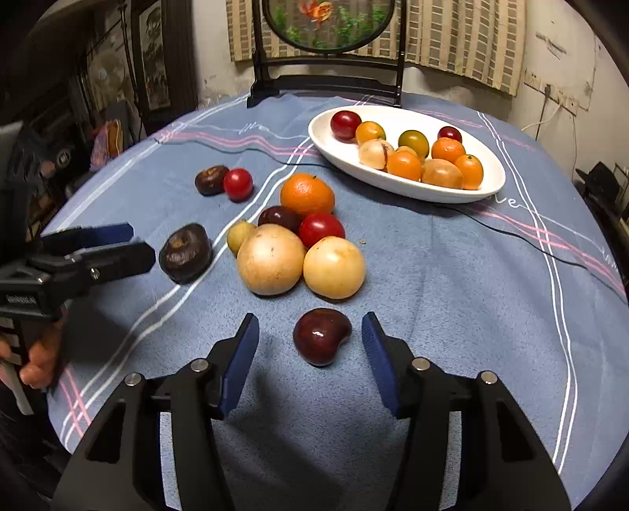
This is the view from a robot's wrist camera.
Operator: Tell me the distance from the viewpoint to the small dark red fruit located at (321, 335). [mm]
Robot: 116
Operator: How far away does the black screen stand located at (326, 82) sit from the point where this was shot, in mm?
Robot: 464
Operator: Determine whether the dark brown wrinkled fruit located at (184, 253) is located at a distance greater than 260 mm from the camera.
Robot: Nope.
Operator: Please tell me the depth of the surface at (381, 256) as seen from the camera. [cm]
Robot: 17.3
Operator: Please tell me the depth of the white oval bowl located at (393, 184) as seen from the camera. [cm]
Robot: 19.2
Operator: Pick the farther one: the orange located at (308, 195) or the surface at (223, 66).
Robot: surface at (223, 66)
